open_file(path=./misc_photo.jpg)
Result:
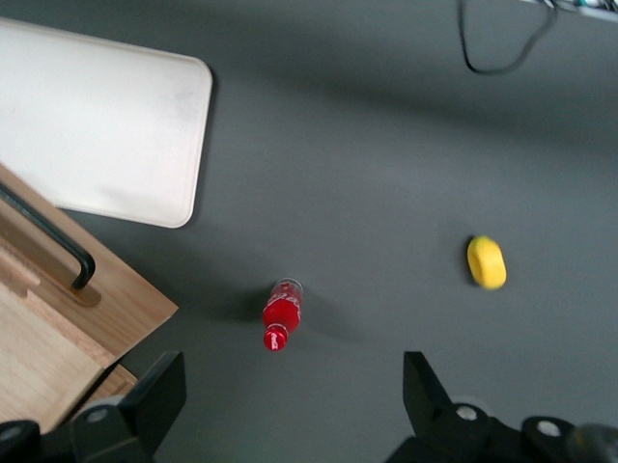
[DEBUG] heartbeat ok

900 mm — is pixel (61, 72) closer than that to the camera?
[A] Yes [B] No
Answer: A
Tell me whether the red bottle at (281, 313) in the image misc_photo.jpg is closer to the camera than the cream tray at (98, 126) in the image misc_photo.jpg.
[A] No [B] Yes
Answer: B
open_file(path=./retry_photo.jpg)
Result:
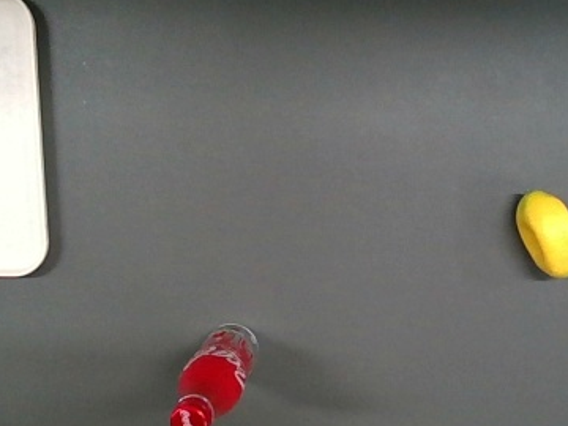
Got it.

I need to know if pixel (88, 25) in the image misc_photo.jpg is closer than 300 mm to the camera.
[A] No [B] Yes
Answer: A
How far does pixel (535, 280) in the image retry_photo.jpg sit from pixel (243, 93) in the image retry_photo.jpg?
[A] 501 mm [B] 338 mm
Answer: B
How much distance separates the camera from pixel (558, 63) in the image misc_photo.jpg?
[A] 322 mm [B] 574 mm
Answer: B
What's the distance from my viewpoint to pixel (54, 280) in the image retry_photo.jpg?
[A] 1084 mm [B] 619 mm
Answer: B
